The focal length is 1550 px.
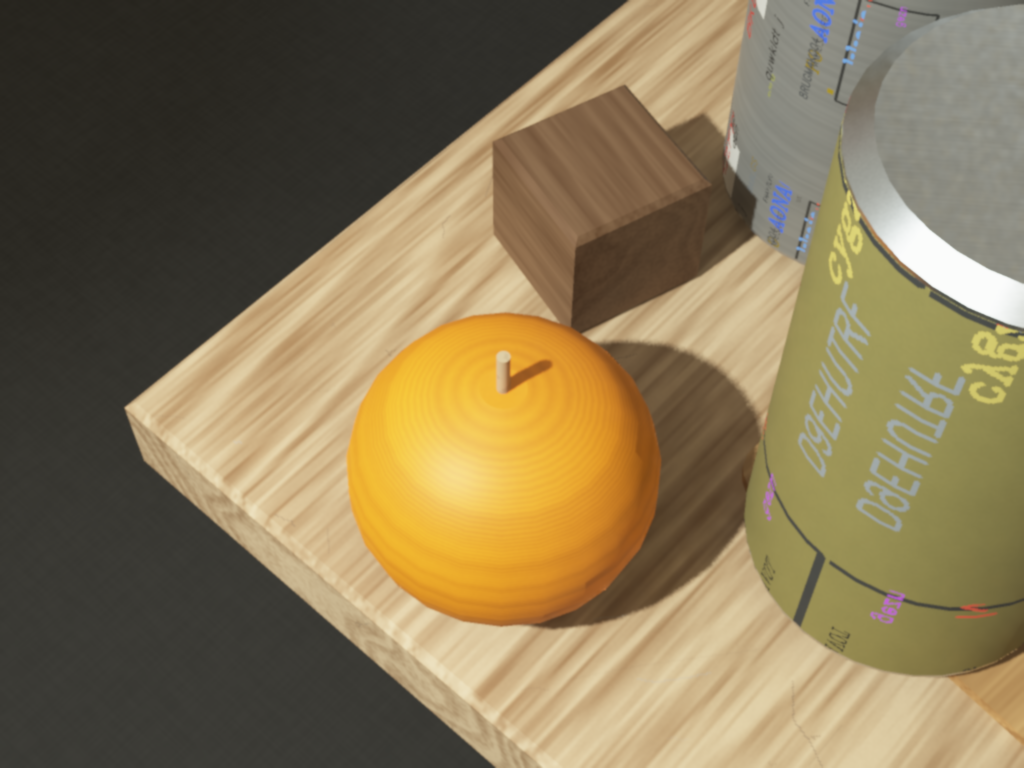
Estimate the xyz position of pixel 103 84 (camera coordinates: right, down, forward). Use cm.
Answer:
(-39.2, -28.8, 149.2)

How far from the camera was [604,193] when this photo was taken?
0.339 metres

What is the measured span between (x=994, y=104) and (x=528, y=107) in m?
0.186

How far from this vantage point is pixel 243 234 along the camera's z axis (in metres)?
1.389

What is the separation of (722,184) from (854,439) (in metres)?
0.144

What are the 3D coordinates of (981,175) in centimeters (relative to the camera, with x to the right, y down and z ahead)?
(6.7, -3.0, 22.3)

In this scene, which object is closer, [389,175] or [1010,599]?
[1010,599]

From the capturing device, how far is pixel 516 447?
27.9cm

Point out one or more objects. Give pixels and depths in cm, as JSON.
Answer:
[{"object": "cube", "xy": [598, 208], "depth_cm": 33.6}]

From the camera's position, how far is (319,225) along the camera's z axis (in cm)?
139.5

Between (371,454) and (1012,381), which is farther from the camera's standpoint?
(371,454)

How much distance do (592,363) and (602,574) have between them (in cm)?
4.0

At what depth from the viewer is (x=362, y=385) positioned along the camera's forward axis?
0.353 m

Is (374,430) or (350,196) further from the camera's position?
(350,196)

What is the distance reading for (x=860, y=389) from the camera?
246 mm

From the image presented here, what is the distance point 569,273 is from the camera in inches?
13.45

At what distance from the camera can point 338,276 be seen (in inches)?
14.59

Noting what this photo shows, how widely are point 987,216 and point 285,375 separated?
182mm
